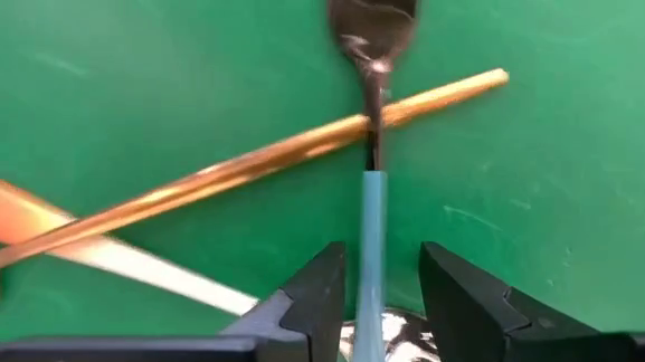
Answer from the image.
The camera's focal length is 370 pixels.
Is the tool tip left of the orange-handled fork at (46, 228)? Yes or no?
no

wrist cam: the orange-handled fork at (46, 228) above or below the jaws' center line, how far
up by 0.4 inches

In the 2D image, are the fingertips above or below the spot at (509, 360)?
above

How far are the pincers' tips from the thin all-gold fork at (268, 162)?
1.8 inches

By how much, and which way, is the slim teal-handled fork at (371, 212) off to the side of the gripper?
left by 0.2 inches

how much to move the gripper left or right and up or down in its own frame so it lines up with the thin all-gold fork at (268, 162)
left by 1.4 inches, up by 1.1 inches

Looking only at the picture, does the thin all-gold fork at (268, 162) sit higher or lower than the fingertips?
higher

